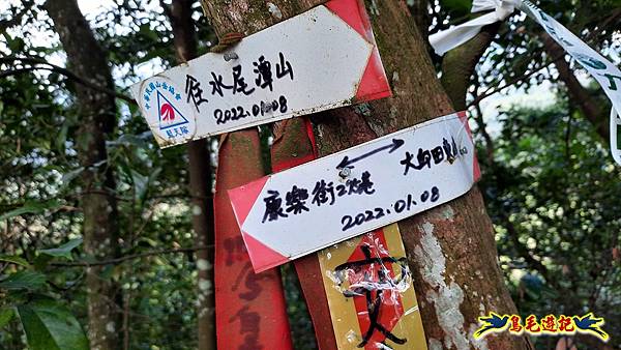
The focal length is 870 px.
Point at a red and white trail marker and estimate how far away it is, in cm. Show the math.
Pixel: (355, 190)
Edges: (241, 231), (473, 146)
Span in pixels = √((473 − 241)² + (231 − 146)²) = 247 px
Real span ≈ 26.4 cm
Distance = focal length × real span ÷ span in pixels = 870 × 26.4 ÷ 247 = 93.0 cm
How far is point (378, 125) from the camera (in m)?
0.931
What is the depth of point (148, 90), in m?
1.007
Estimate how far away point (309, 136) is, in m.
0.951
